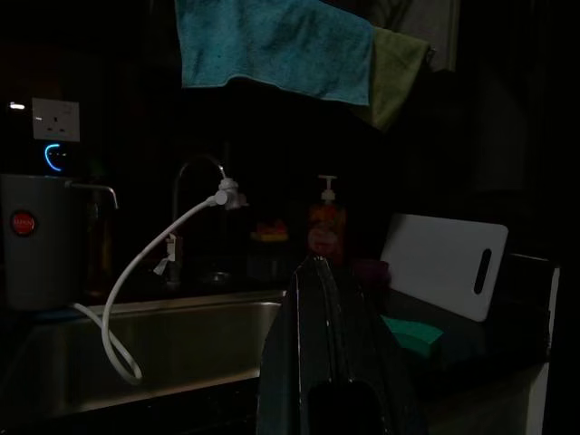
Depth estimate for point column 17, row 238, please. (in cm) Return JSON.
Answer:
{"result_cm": 63}
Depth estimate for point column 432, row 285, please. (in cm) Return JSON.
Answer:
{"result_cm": 81}
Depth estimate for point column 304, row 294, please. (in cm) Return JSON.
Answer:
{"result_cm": 9}
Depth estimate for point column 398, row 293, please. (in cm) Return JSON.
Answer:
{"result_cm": 88}
